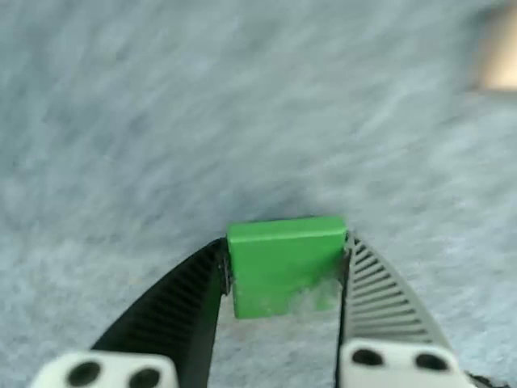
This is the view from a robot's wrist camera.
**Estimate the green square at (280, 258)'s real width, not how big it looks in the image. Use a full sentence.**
To grasp the green square at (280, 258), the gripper must open about 3.4 centimeters.

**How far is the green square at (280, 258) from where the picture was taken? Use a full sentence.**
In this image, the depth of the green square at (280, 258) is roughly 11.6 centimeters.

